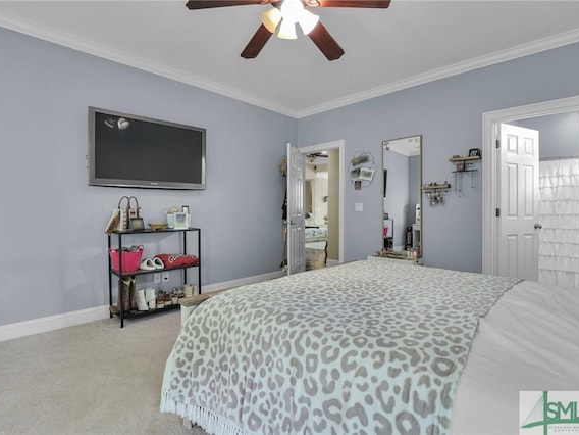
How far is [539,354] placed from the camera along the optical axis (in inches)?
36.2

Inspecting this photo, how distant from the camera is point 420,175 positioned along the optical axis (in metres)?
3.72

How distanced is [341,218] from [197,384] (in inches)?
134

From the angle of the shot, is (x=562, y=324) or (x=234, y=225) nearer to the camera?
(x=562, y=324)

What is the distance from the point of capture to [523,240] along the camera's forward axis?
10.8 feet

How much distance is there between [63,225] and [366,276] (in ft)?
9.17

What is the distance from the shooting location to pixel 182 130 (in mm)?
3643

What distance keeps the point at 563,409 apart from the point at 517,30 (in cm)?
319

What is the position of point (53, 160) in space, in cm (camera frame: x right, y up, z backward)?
(-215, 52, -287)

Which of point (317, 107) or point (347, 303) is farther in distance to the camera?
point (317, 107)

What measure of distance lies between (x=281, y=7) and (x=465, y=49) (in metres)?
2.14

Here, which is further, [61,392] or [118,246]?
[118,246]

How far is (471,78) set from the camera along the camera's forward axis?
10.8 feet

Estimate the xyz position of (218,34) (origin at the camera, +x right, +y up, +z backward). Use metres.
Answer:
(-0.64, 1.67, -2.82)

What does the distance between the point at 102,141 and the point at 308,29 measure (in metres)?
2.27

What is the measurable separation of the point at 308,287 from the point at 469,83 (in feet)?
10.1

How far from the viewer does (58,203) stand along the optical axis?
2.90m

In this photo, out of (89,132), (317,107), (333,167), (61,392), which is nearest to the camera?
(61,392)

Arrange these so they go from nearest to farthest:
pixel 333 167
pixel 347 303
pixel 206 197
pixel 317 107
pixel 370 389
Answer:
pixel 370 389 < pixel 347 303 < pixel 206 197 < pixel 317 107 < pixel 333 167

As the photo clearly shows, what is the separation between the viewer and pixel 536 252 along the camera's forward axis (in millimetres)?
3412

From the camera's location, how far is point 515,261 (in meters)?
3.20

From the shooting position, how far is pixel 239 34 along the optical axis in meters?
2.82

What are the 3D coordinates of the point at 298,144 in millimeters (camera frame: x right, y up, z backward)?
(150, 1208, -5096)
